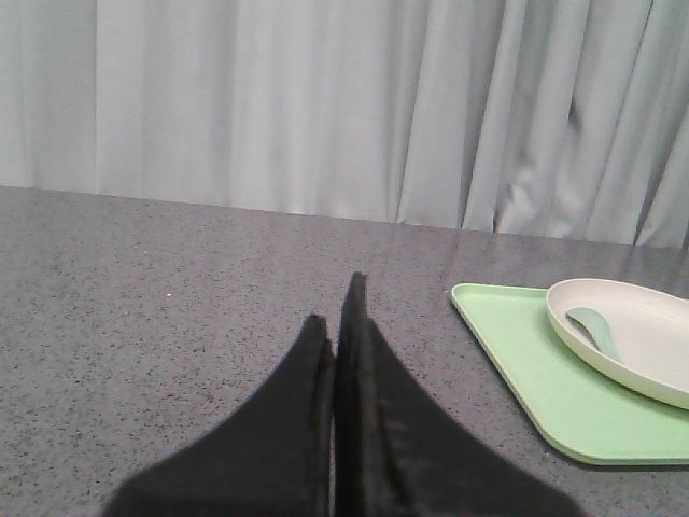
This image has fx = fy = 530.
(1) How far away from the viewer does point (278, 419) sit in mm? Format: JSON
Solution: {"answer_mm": 76}
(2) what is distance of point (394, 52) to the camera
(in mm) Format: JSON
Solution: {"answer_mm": 736}
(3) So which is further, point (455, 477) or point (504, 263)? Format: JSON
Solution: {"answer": "point (504, 263)"}
